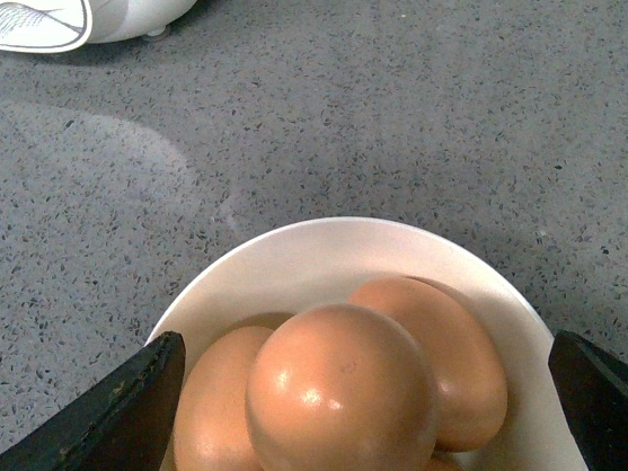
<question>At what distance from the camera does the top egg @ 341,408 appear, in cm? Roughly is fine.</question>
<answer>8 centimeters.</answer>
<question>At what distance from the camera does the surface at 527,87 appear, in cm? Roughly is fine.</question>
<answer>22 centimeters.</answer>
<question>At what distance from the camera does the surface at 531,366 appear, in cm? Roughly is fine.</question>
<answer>11 centimeters.</answer>
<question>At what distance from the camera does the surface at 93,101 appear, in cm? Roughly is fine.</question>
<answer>26 centimeters.</answer>
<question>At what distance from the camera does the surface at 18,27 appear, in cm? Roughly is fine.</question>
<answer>24 centimeters.</answer>
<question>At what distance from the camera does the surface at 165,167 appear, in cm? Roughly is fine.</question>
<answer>22 centimeters.</answer>
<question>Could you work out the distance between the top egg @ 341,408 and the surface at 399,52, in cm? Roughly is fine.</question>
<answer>21 centimeters.</answer>
